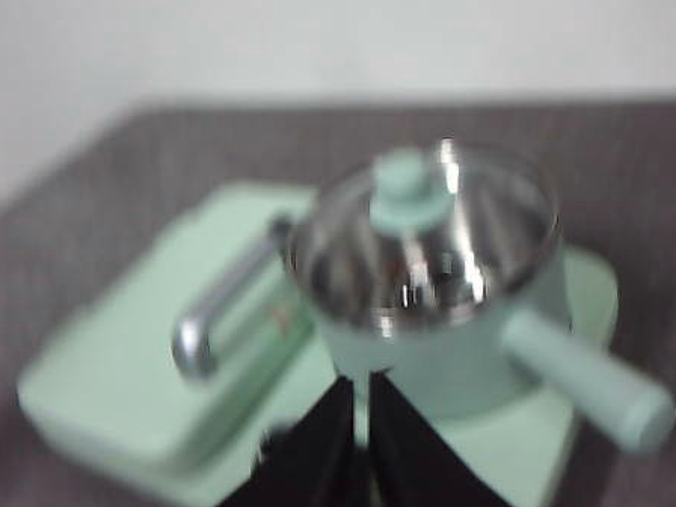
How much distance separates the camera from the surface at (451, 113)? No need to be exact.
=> Maybe 31 inches.
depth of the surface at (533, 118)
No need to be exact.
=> I'd say 29 inches.
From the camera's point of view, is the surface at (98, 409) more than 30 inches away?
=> no
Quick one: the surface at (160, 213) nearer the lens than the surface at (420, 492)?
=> no
